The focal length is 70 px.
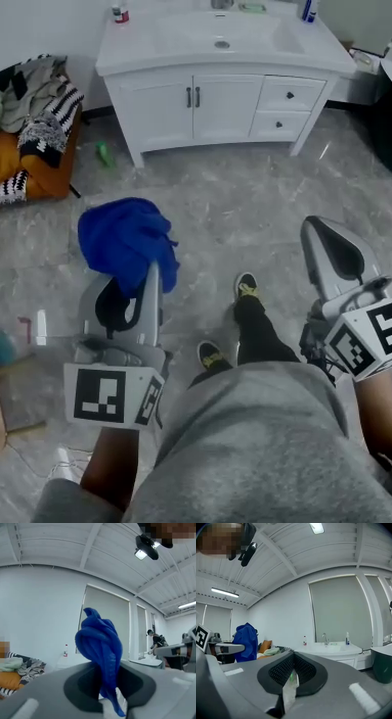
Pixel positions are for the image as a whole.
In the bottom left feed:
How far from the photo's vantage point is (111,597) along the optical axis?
2.042 meters

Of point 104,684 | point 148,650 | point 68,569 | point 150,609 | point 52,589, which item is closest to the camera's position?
point 104,684

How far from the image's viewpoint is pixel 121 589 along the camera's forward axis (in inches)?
81.94

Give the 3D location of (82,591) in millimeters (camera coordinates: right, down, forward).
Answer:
(-371, -671, 1547)

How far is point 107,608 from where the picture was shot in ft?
6.163

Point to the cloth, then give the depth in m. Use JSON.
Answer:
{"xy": [100, 650], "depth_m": 0.083}

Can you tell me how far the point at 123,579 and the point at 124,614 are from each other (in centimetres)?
108.9

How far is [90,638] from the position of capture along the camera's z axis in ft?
0.296

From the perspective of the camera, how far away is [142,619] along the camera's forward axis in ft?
7.871

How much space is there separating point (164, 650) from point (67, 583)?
1.867m

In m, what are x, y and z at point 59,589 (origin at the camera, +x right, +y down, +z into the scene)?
(-0.842, -0.689, 1.364)

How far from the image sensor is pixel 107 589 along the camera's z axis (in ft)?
6.171

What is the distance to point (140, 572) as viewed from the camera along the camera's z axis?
4.881 ft

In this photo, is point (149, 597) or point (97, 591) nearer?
point (97, 591)

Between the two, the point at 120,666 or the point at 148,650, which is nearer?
the point at 120,666

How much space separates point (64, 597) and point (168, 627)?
514.0cm

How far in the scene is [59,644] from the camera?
1132mm

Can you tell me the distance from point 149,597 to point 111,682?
323.9cm
